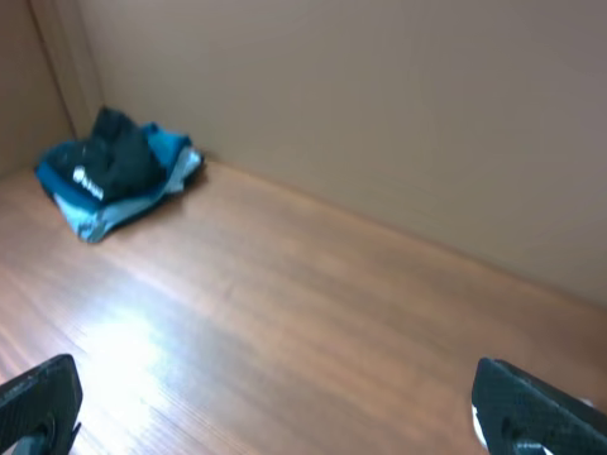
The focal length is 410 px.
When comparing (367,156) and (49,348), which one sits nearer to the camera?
(49,348)

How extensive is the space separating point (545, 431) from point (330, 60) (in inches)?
27.61

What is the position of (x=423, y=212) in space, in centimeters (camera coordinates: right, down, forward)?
(23.1, -2.8, 80.7)

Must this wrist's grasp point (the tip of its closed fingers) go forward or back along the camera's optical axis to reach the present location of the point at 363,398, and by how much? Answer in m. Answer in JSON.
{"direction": "forward", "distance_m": 0.501}

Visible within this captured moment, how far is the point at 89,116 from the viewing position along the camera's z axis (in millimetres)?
1098

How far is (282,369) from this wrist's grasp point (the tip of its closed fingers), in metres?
0.558

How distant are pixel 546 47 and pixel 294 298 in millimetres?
520

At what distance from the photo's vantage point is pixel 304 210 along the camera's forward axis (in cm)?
90.2

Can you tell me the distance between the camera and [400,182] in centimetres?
78.9

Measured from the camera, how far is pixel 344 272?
0.775 metres

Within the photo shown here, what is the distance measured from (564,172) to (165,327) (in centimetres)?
66.4

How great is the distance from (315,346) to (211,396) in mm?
174

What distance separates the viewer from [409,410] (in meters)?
0.588

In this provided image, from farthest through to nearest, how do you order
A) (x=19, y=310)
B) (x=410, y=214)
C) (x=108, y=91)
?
(x=108, y=91)
(x=410, y=214)
(x=19, y=310)

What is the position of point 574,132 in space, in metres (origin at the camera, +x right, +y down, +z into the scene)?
(0.376, -0.132, 0.580)

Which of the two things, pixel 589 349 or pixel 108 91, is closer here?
pixel 589 349

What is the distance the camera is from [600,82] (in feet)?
1.738

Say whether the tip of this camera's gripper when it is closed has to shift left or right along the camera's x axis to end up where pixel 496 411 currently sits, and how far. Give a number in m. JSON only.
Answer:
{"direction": "right", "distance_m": 0.045}

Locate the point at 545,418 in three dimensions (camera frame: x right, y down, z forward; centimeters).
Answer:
(4.2, 3.4, 7.3)

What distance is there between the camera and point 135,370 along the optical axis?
1.980 feet

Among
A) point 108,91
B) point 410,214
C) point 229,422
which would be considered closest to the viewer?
point 229,422

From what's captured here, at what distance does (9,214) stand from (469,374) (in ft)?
3.101

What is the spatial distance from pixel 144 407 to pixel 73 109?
848mm

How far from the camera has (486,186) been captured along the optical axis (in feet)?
2.307

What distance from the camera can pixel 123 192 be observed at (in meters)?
0.805

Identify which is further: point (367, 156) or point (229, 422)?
point (367, 156)

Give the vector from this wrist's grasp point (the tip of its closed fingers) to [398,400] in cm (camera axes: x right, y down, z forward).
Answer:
(14.2, 21.5, 50.3)
